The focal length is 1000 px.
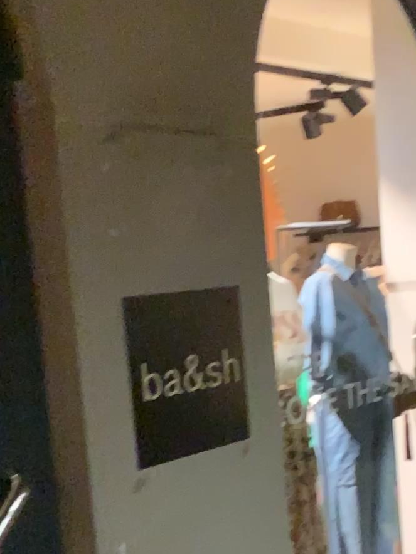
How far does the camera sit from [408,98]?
3.75 m

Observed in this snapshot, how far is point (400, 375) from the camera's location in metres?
3.69

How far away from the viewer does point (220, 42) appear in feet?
8.59

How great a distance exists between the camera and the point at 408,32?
3659mm

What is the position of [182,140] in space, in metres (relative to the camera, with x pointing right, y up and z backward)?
(-0.06, 0.33, -2.49)

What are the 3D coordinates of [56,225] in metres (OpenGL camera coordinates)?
(-0.32, 0.11, -2.20)

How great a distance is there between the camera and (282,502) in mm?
2847

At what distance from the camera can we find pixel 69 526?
2213 millimetres

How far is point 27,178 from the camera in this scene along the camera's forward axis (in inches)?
87.6

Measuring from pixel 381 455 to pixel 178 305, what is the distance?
136 centimetres

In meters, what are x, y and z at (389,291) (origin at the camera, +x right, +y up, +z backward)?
(0.71, -0.05, -3.85)

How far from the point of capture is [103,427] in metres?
2.23

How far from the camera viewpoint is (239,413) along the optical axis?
260cm
